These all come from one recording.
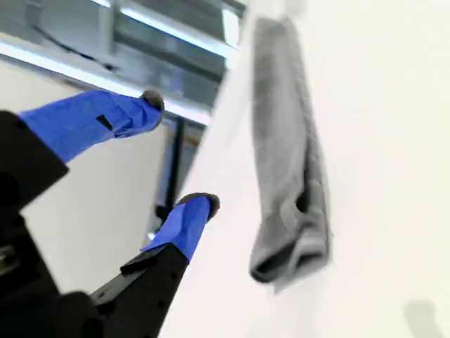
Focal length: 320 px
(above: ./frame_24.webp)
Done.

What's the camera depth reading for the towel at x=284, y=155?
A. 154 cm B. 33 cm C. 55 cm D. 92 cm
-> B.
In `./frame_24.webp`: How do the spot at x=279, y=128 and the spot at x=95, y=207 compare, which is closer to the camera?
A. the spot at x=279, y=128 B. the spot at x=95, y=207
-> A.
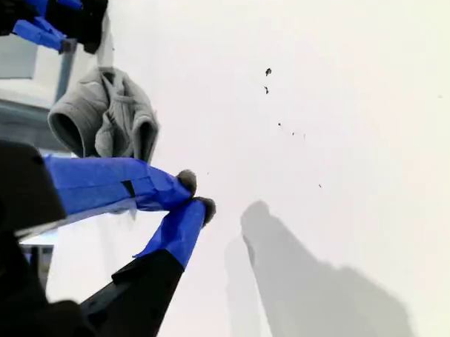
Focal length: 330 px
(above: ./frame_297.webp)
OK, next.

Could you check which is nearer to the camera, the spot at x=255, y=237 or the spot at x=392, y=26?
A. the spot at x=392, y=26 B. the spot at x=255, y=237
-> A.
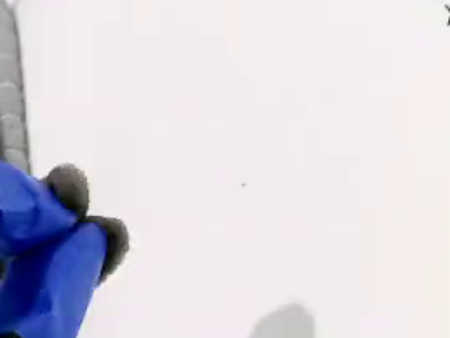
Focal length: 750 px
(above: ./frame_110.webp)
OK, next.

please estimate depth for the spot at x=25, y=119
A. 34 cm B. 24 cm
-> A.
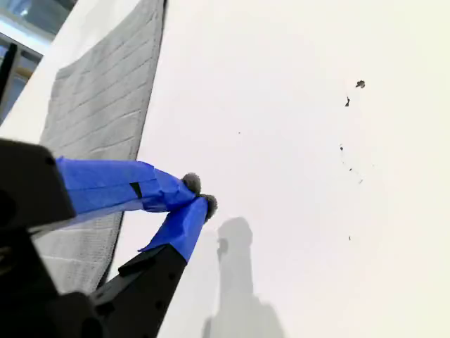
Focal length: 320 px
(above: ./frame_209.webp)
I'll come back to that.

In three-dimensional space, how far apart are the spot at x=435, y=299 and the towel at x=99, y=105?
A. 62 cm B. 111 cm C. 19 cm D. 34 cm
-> D.
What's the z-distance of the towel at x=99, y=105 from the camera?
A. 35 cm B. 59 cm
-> A.
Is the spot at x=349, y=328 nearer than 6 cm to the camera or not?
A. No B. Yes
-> A.
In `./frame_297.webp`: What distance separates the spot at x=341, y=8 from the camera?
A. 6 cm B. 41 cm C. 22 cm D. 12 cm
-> D.
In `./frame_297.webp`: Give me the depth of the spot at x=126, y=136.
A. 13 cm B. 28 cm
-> B.
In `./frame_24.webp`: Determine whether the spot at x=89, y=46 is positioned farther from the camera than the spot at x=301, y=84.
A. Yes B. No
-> A.
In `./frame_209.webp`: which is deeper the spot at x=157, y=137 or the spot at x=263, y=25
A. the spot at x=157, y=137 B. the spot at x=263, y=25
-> A.
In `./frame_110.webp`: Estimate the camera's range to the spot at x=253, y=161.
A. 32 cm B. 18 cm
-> B.
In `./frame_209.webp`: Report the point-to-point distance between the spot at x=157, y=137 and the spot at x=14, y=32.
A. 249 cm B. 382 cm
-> A.
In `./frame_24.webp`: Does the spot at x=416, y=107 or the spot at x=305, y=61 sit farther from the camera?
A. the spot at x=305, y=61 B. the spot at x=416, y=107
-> A.
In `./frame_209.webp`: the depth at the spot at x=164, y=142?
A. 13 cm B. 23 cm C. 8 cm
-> B.
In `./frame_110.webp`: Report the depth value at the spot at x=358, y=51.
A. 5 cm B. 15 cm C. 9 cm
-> B.
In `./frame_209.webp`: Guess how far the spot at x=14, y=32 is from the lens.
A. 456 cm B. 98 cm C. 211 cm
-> C.
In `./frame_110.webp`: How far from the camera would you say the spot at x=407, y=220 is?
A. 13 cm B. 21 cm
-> A.
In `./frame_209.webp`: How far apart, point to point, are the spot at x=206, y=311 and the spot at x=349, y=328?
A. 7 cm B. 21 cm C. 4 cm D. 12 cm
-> A.
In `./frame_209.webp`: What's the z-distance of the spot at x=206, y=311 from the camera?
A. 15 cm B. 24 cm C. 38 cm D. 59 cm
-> A.
